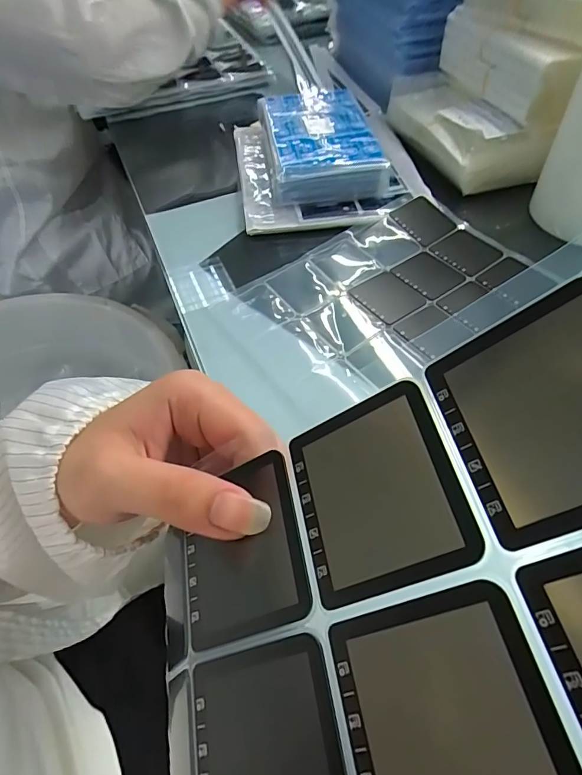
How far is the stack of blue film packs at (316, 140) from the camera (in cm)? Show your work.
Edge pixels: (267, 161), (389, 162)
Actual span ≈ 14.5 cm
Apparent span = √((389 - 267)² + (162 - 161)²) = 122 px
Focal length ≈ 440 px
Depth = focal length · actual span / apparent span = 440 · 14.5 / 122 = 52.3 cm
